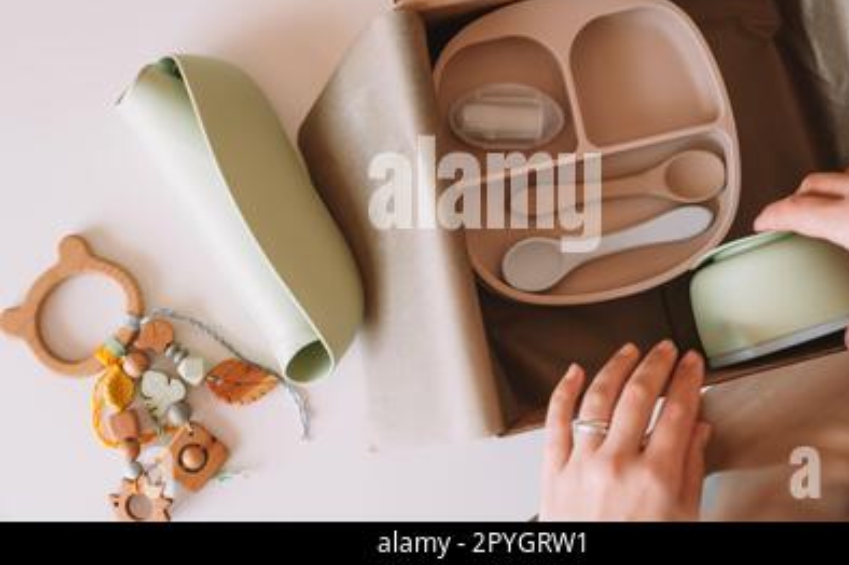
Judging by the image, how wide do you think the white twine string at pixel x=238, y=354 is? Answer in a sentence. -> The white twine string at pixel x=238, y=354 is approximately 0.3cm in width.
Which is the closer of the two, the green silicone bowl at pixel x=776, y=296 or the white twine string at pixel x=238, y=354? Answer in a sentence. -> Of the green silicone bowl at pixel x=776, y=296 and the white twine string at pixel x=238, y=354, the camera is closer to the green silicone bowl.
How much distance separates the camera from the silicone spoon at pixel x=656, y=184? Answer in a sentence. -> Along the camera's viewing axis, the silicone spoon at pixel x=656, y=184 is 84.4cm out.
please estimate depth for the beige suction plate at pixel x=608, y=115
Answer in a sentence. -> In camera coordinates, the beige suction plate at pixel x=608, y=115 has a depth of 86.3cm.
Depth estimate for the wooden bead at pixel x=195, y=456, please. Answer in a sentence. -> The wooden bead at pixel x=195, y=456 appears at a camera distance of 89.1cm.
